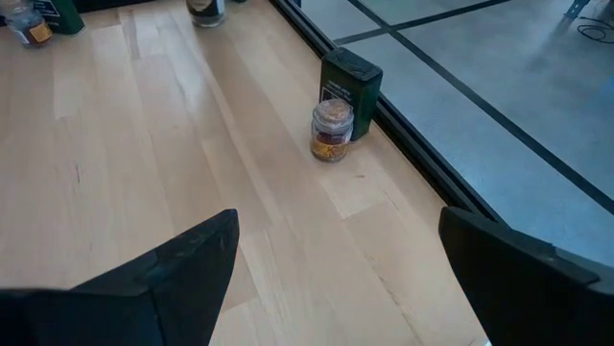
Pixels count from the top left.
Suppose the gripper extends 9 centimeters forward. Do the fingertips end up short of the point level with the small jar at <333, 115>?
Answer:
Yep.
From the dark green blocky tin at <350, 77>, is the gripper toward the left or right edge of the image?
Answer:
left
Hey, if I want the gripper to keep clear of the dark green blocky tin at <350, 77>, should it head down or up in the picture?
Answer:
down
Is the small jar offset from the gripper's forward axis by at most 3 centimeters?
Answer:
Yep.
